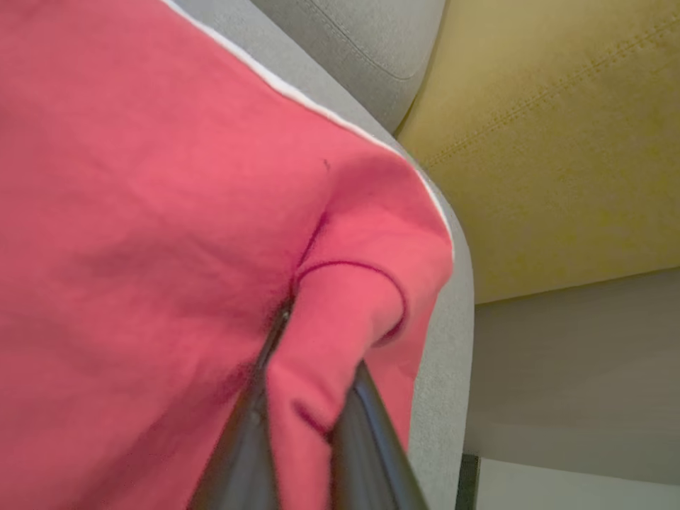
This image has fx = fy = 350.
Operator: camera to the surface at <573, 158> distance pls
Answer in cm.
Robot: 35 cm
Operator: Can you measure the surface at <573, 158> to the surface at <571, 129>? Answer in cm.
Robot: 3 cm
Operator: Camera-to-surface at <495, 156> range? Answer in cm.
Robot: 38 cm
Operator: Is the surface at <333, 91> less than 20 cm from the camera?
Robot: No
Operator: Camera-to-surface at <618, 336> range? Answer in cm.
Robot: 45 cm
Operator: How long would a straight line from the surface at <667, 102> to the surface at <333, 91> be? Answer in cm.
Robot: 26 cm
